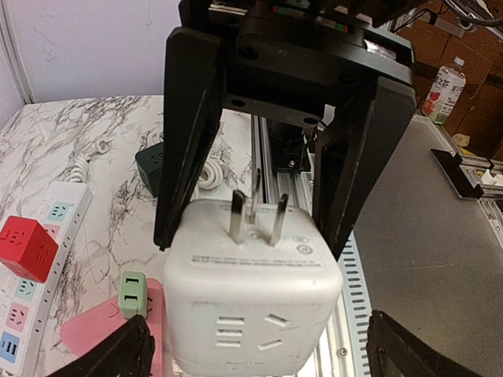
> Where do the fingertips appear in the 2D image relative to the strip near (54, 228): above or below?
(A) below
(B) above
A
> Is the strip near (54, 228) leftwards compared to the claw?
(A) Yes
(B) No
A
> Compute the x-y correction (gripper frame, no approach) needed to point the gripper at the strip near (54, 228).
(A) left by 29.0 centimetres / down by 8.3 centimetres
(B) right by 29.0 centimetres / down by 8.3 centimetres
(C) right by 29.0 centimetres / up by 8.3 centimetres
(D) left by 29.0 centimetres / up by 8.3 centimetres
A
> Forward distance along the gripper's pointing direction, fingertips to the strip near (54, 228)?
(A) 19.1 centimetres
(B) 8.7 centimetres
A
